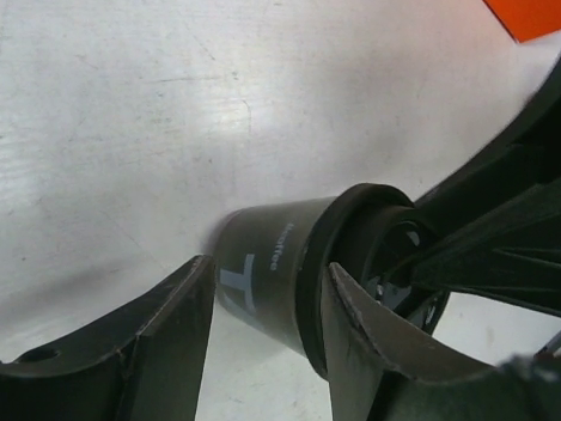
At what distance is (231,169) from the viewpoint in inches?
10.74

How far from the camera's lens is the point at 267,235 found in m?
0.218

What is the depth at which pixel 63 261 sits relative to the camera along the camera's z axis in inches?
8.54

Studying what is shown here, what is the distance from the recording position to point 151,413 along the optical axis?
84 millimetres

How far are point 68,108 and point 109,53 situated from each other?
3.5cm

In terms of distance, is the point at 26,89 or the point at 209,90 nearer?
the point at 26,89

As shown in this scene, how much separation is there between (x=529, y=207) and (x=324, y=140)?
0.161 meters

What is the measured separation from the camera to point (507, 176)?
21.5 centimetres

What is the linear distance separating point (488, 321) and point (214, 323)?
303mm

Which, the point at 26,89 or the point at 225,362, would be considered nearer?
the point at 26,89

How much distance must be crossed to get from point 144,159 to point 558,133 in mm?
195

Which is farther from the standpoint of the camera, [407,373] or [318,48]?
[318,48]

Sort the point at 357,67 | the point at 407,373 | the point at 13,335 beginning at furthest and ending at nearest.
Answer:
1. the point at 357,67
2. the point at 13,335
3. the point at 407,373

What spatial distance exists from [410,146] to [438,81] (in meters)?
0.070

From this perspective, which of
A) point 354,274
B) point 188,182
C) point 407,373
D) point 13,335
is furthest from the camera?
point 188,182

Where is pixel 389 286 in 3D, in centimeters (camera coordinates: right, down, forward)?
(4.5, 3.2, 19.5)

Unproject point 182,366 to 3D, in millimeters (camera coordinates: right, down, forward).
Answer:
(-23, 36, 109)

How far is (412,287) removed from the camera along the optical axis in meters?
0.208

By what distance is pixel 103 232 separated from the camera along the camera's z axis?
0.749 feet

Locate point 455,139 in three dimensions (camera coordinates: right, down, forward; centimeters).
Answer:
(15.4, -6.3, 41.3)

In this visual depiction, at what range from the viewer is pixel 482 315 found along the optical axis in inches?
17.33

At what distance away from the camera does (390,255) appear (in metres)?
0.194

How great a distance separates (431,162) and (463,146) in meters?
0.052
